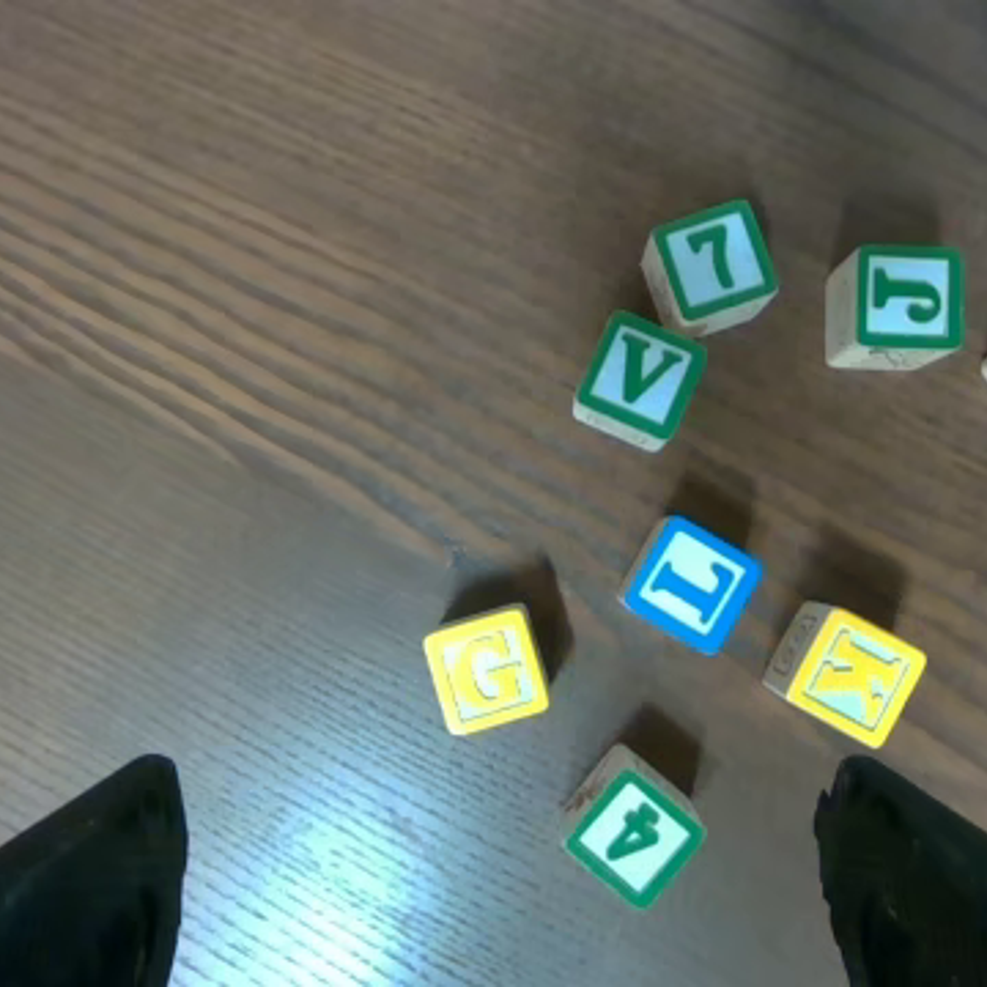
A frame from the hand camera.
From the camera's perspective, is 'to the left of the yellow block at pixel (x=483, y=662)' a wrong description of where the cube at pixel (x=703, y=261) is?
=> yes
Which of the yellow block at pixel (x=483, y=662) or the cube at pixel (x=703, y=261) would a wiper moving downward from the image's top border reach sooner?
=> the cube
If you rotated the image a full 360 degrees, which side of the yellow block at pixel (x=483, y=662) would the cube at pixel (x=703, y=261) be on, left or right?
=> right
